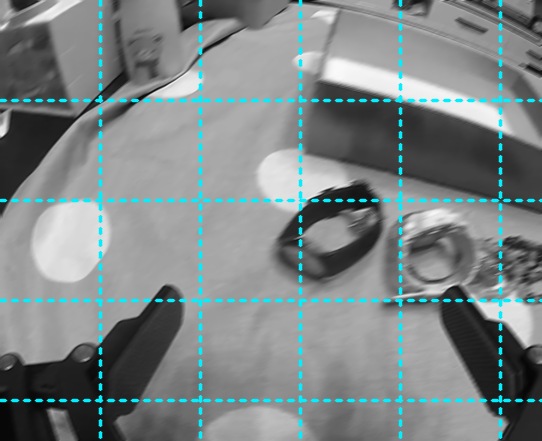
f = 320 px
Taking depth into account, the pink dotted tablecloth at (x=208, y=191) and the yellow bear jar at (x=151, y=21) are 197 mm apart.
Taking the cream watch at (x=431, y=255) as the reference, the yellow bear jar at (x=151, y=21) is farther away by 47 mm.
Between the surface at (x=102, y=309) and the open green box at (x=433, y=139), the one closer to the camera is the surface at (x=102, y=309).
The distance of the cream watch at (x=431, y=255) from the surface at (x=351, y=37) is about 293 mm.
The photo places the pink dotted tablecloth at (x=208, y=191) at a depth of 235 mm.
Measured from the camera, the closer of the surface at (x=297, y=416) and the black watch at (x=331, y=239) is the surface at (x=297, y=416).
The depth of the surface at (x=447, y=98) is 348 mm.
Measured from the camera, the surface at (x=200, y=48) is 348 mm away.
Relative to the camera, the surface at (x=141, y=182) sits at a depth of 234 mm.
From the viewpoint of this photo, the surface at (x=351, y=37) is 344 mm away.
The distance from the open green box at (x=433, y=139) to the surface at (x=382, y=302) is 132 mm.
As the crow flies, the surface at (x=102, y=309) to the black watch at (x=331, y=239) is 162 mm.
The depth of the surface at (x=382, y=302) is 191 mm.
